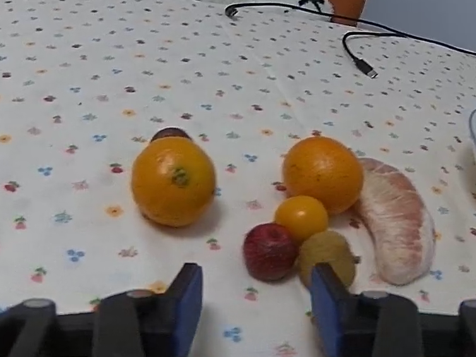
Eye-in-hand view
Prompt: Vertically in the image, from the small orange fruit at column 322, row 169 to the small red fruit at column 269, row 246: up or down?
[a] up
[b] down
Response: [b]

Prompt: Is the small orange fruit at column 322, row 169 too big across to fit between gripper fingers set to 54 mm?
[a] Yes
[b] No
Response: [b]

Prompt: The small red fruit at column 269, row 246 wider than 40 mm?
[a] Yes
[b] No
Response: [b]

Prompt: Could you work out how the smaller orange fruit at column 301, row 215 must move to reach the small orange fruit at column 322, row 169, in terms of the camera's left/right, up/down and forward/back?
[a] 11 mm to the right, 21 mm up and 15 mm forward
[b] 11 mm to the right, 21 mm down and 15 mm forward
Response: [a]

